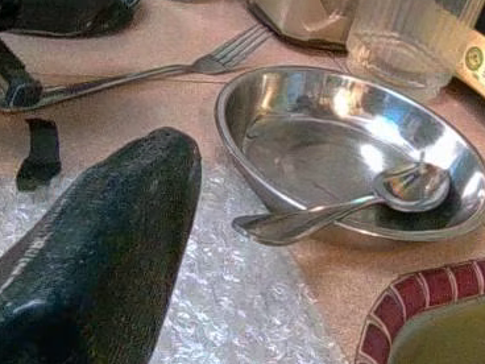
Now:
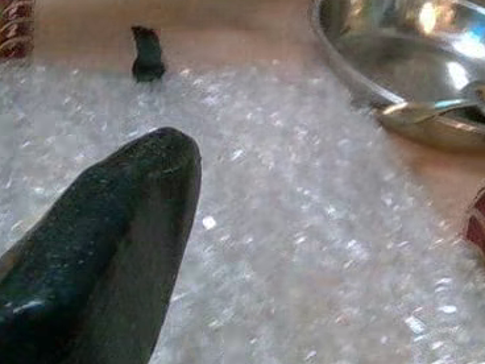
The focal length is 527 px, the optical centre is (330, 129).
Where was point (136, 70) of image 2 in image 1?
[24, 173]
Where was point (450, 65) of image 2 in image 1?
[364, 150]
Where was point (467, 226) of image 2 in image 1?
[363, 337]
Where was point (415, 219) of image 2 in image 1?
[303, 341]
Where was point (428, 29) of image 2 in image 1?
[343, 113]
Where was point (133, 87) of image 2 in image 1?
[14, 197]
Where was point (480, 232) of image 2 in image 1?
[378, 342]
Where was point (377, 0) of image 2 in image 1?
[289, 85]
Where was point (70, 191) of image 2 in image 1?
on the gripper
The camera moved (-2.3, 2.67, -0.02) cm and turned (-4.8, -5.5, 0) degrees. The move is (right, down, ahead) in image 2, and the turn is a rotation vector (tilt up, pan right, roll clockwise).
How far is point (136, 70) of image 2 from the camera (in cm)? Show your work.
In image 1: (24, 173)
Lens distortion: small
With the camera's turn undone = (24, 173) rotated by (4.8, 5.5, 0) degrees = (89, 128)
Parallax in y = 128 - 70 = 58 px
Pixels from centre = 128 - 129 = -1 px
Depth = (focal length · move down - pixels from centre · move ahead) / parallax = (527 · 2.67 - (-1) · (-0.02)) / 58 = (1407.09 - 0.02) / 58 = 1407.07 / 58 = 24.3 cm
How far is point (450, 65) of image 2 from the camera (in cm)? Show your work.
In image 1: (364, 150)
Lens distortion: small
With the camera's turn undone = (364, 150) rotated by (4.8, 5.5, 0) degrees = (415, 106)
Parallax in y = 106 - 65 = 41 px
Pixels from centre = 106 - 129 = -23 px
Depth = (focal length · move down - pixels from centre · move ahead) / parallax = (527 · 2.67 - (-23) · (-0.02)) / 41 = (1407.09 - 0.46) / 41 = 1406.63 / 41 = 34.3 cm
